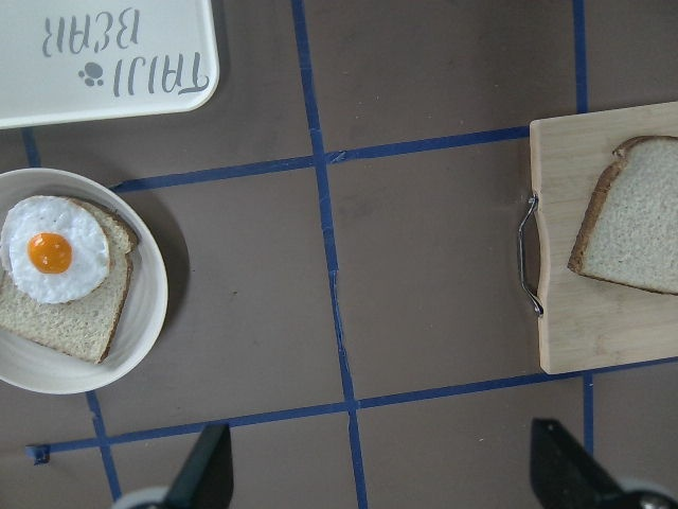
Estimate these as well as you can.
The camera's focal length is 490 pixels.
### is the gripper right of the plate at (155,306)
Yes

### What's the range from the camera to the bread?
0.430 meters

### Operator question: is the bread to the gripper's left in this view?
No

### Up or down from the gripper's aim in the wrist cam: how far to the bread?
0.059 meters up

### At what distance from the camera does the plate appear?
0.435 meters

